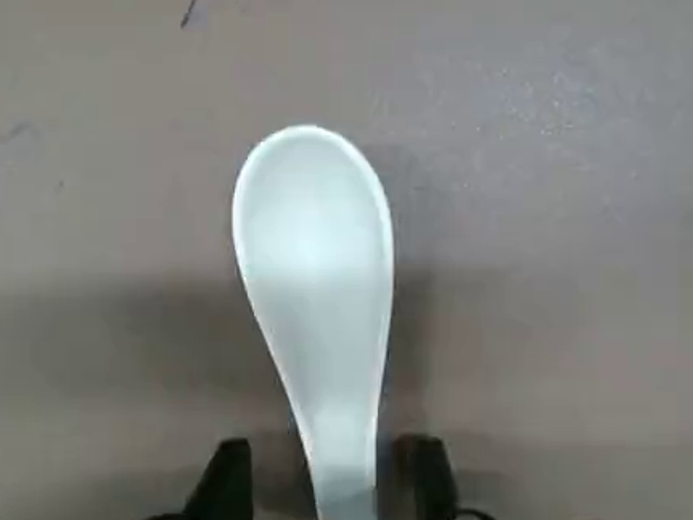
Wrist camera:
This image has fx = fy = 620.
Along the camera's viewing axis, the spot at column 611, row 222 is 5.9 inches out.
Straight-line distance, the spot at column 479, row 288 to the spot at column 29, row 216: 4.6 inches.
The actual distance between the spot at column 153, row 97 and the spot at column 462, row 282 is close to 3.6 inches.
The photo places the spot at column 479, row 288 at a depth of 6.1 inches.
